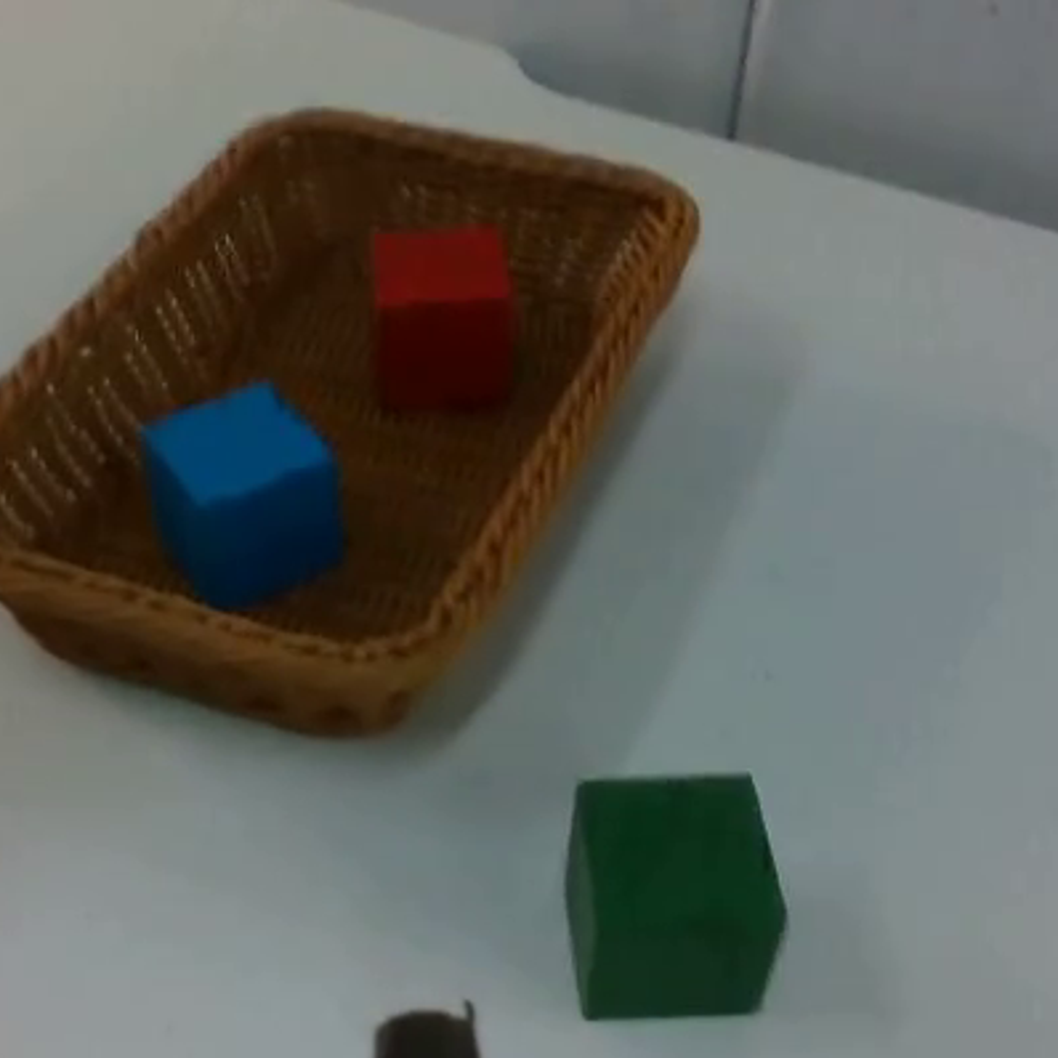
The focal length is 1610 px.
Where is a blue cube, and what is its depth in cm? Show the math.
Pixel: (237, 490)
Opposite edges: (214, 400), (280, 591)
Span in the image = sqrt((280 - 214)^2 + (591 - 400)^2) = 202 px
True span ≈ 6.8 cm
Distance from the camera = focal length * true span / span in the image = 1610 * 6.8 / 202 = 54.2 cm
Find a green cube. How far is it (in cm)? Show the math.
Pixel: (676, 897)
Opposite edges: (670, 778), (679, 1017)
Span in the image = sqrt((679 - 670)^2 + (1017 - 778)^2) = 239 px
True span ≈ 6.5 cm
Distance from the camera = focal length * true span / span in the image = 1610 * 6.5 / 239 = 43.8 cm
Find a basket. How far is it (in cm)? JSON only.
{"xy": [208, 668], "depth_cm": 50.1}
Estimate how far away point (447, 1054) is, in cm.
10.9
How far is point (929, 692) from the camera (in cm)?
53.0
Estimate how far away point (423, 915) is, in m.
0.476
